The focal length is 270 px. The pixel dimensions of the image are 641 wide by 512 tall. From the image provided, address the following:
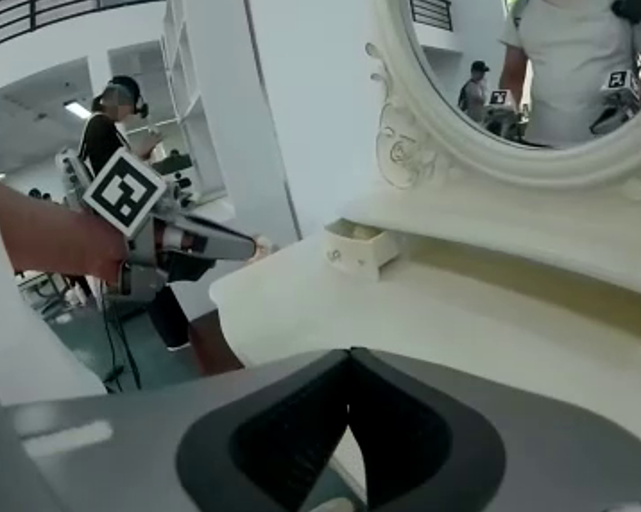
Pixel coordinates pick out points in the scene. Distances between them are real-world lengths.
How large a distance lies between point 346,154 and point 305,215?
51.0 cm

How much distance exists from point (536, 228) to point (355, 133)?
1.677 ft

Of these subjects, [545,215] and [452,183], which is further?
[452,183]

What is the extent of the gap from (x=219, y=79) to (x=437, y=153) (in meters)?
0.977

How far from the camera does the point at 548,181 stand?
11.74 inches

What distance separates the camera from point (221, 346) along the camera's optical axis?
3.226 ft

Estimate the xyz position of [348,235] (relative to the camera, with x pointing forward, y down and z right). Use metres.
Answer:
(0.563, -0.043, 0.058)

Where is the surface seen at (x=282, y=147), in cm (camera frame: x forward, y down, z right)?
(115.6, -48.3, -18.0)

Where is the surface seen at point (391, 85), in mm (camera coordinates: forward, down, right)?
(453, -334, 133)

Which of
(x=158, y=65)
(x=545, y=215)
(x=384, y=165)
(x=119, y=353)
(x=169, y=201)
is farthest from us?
(x=158, y=65)

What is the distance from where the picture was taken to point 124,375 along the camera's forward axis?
60.14 inches

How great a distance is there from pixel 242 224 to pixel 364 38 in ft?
2.949

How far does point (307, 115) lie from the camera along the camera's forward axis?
85.6cm

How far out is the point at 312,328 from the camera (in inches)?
16.75

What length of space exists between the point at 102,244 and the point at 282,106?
0.947 m

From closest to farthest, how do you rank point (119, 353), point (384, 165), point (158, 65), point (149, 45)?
point (384, 165) → point (119, 353) → point (149, 45) → point (158, 65)

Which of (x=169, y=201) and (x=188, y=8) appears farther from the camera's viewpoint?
(x=188, y=8)

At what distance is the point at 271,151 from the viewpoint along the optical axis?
3.856 ft

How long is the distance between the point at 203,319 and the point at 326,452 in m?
1.204

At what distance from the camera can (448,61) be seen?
1.245 feet

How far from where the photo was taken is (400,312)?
1.326 ft

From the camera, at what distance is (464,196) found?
0.439 m

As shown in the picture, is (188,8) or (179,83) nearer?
(188,8)
